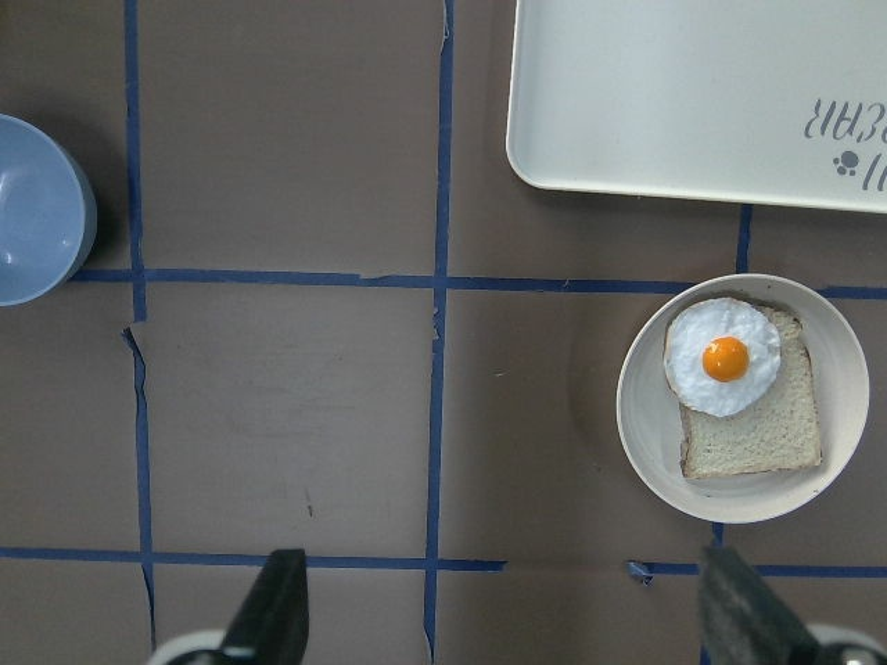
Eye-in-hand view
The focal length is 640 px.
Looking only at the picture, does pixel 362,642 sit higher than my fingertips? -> no
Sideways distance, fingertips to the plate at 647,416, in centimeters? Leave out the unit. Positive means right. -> 14.8
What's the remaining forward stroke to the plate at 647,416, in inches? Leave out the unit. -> 14.2
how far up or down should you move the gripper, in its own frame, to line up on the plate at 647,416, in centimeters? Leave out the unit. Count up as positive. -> -5.0
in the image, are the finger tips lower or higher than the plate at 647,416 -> lower
